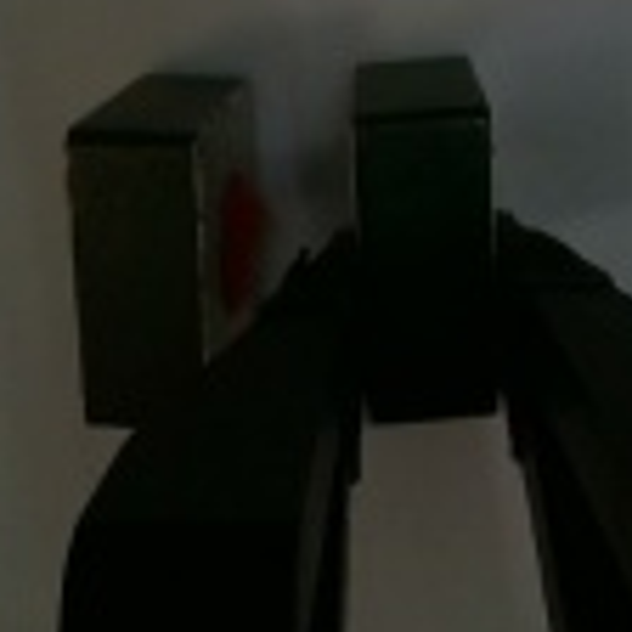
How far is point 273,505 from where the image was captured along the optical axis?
78 mm

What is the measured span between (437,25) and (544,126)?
2.6cm

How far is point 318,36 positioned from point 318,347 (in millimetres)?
73

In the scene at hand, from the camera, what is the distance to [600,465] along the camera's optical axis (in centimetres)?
8.6

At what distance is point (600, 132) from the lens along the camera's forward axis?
0.165 meters

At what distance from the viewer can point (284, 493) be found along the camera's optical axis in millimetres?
79

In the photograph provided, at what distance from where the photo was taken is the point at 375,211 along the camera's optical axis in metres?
0.131

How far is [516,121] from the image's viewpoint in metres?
0.164

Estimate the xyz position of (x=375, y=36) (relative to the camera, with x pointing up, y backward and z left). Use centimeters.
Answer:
(3.9, -16.2, -1.1)

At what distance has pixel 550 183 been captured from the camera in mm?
170

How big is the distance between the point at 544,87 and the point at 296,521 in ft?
0.360

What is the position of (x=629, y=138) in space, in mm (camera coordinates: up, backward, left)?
(26, -165, -61)

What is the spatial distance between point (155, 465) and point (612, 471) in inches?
1.67

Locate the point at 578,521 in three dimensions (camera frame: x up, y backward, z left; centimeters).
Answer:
(-1.9, -11.3, -3.4)

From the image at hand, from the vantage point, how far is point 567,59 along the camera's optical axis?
0.162 m

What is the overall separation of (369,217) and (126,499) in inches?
2.40

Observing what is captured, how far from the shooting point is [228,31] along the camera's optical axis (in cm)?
16.6
